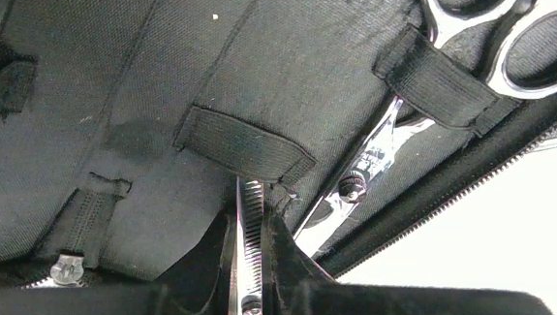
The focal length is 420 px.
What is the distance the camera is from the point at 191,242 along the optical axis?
15.4 centimetres

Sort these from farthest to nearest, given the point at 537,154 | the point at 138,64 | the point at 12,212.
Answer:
the point at 537,154 → the point at 12,212 → the point at 138,64

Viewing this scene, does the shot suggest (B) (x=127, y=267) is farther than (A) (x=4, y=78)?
Yes

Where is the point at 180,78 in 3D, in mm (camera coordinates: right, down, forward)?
(-26, -21, 111)

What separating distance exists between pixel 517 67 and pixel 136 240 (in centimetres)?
13.3

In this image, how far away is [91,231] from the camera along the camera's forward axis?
0.137m

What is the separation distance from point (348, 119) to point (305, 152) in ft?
0.055

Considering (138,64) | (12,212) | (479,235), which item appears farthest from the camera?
(479,235)

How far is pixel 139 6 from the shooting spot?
0.311ft

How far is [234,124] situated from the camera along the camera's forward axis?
0.123 m

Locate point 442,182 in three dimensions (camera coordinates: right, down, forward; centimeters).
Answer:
(5.2, 0.8, 13.7)

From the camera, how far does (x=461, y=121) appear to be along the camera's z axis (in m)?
0.123

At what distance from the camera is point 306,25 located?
0.108 meters

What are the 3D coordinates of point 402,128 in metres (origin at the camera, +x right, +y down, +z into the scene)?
(0.036, -0.009, 0.125)

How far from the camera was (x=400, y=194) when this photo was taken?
146 mm

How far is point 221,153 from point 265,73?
28 millimetres

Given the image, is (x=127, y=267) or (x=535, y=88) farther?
(x=127, y=267)

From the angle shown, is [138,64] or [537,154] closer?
[138,64]

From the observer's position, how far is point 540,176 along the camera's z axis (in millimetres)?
158

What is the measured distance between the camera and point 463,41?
0.372 ft

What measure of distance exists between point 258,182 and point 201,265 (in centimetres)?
5.0

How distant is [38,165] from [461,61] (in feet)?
0.406

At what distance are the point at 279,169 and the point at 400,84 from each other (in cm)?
4.5
